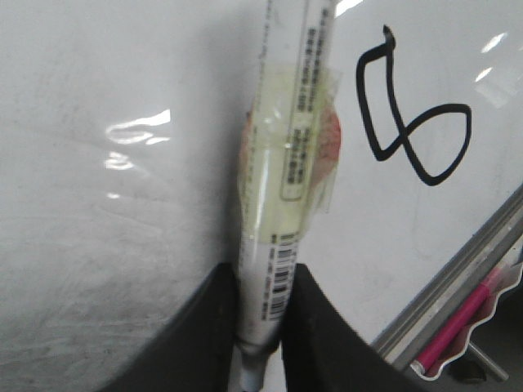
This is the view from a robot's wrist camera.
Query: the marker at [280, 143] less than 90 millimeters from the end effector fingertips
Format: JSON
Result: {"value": true}
